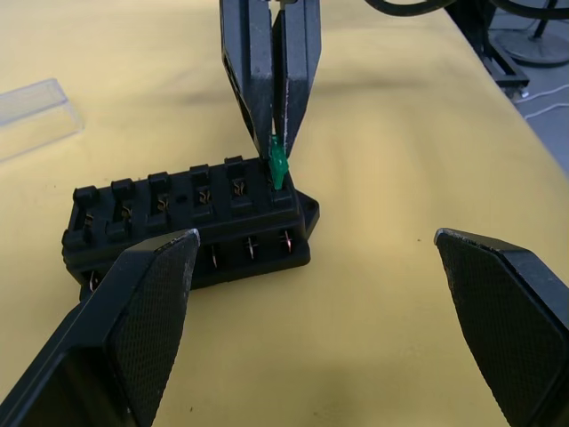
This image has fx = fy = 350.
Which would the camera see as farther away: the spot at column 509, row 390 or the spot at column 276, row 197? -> The spot at column 276, row 197.
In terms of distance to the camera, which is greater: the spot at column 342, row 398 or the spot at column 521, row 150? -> The spot at column 521, row 150.
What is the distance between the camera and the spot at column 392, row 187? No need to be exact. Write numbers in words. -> Seventeen centimetres.
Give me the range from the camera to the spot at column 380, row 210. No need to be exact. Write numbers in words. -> Sixteen centimetres.
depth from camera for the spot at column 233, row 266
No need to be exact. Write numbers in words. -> Fourteen centimetres.
